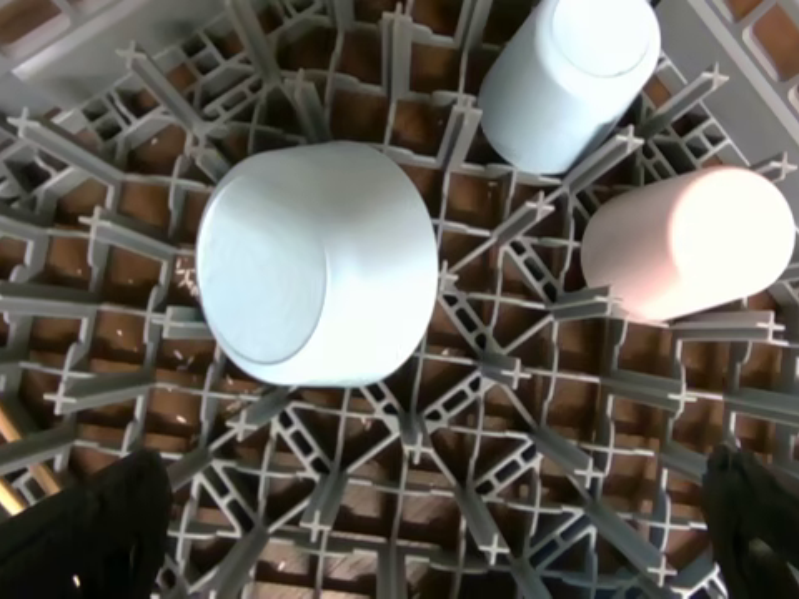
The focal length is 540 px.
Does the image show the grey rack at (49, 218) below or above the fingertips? The grey rack at (49, 218) appears above the fingertips in the image.
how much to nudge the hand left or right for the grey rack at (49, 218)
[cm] 21.7 cm to the left.
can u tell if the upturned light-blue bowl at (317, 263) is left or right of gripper Easy: left.
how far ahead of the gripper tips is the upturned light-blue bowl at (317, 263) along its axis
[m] 0.121 m in the pointing direction.
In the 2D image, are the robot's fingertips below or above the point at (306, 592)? In the 2D image, the robot's fingertips are above the point at (306, 592).
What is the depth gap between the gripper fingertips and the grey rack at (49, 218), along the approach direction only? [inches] 8.8 in from the fingertips.
